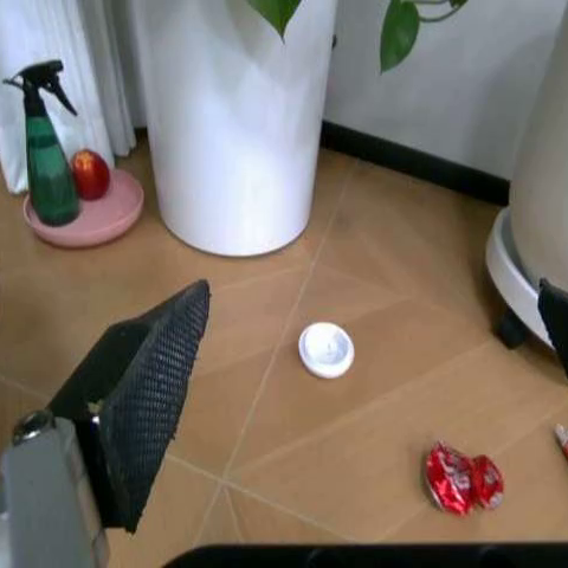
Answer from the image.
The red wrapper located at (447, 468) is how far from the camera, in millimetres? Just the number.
504

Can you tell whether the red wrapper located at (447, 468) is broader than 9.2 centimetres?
No

